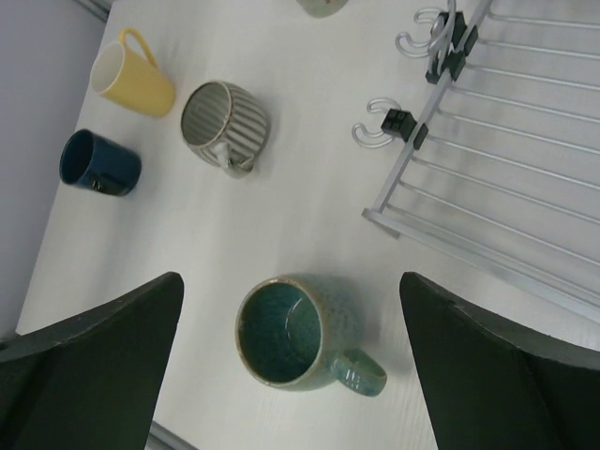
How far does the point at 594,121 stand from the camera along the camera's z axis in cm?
29.7

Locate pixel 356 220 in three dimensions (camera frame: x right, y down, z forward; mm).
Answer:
(60, -8, 389)

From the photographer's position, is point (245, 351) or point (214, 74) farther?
point (214, 74)

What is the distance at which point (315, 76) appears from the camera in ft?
1.50

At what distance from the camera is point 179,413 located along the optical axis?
1.497 ft

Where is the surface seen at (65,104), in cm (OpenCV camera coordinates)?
(-50.1, -26.4, 77.5)

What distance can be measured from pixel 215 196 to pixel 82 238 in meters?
0.31

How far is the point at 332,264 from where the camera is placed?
0.39 m

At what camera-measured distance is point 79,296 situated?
0.62m

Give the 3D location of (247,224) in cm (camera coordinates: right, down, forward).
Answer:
(-6.6, -0.5, 46.3)

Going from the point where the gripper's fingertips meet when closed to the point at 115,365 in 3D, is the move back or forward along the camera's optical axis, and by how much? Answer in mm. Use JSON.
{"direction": "back", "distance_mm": 55}

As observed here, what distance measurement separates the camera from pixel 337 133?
42.4 centimetres

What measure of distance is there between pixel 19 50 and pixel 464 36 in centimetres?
80.6

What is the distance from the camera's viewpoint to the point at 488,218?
0.32m

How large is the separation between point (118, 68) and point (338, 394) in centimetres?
54.9

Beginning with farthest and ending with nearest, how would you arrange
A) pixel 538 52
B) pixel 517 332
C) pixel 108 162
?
pixel 108 162, pixel 538 52, pixel 517 332

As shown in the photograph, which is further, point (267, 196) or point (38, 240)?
point (38, 240)

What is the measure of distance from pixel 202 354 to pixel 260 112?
30.8 cm

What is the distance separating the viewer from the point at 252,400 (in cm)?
40.7

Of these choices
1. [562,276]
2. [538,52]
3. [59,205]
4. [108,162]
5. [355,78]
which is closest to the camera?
[562,276]

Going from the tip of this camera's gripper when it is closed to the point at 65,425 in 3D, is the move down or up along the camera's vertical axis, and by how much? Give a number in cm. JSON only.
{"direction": "down", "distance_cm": 2.0}

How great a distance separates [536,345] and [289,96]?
17.55 inches

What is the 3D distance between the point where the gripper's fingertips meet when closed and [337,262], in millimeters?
245

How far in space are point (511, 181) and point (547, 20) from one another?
6.01 inches

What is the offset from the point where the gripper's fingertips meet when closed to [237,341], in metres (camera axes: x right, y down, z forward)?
(-0.052, 0.082, 0.181)

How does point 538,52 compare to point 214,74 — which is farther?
point 214,74

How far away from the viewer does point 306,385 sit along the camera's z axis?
0.30 metres
